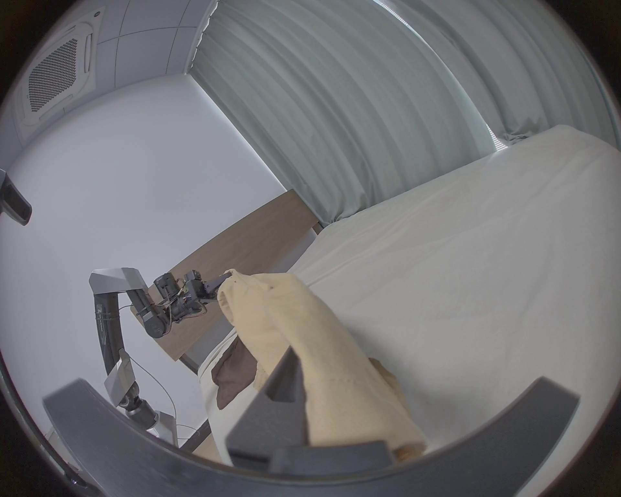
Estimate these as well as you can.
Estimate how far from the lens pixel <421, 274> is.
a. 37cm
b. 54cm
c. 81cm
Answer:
a
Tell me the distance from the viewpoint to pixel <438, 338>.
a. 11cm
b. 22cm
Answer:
b
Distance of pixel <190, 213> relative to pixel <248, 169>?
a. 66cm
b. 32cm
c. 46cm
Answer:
a
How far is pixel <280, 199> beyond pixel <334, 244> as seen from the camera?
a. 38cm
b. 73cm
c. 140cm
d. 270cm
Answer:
a
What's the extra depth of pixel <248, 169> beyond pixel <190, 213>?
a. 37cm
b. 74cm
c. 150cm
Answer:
a
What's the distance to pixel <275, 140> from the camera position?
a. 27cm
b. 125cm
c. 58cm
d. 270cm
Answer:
b
